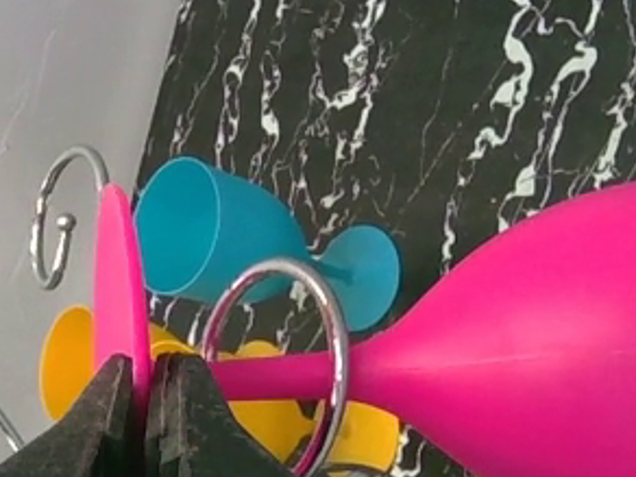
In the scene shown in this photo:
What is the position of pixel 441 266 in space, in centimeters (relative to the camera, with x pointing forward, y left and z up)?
(56.5, -7.7, -1.9)

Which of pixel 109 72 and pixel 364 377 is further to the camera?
pixel 109 72

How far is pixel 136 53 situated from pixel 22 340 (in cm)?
30.6

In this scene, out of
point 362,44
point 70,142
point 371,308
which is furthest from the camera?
point 70,142

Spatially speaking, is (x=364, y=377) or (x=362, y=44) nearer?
(x=364, y=377)

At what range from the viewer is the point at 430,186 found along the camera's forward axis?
0.583 m

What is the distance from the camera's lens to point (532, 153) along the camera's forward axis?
1.759ft

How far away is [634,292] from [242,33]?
25.86 inches

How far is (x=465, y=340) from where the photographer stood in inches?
5.92

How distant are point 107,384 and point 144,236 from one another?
41.3 centimetres

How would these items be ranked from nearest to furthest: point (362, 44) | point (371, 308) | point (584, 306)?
point (584, 306) < point (371, 308) < point (362, 44)

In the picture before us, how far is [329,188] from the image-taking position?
2.121ft

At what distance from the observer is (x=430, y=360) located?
152 mm

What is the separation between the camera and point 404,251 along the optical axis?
588 millimetres

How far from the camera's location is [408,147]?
60.4cm

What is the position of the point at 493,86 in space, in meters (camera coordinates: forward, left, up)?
(0.566, -0.109, 0.096)

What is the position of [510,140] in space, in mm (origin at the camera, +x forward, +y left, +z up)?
(549, -116, 60)

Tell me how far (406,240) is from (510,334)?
44.3cm

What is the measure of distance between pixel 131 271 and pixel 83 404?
0.038 m

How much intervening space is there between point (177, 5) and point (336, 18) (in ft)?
0.759

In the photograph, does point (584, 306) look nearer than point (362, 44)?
Yes

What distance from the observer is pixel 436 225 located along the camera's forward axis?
57.4cm

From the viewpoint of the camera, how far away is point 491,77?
0.569m
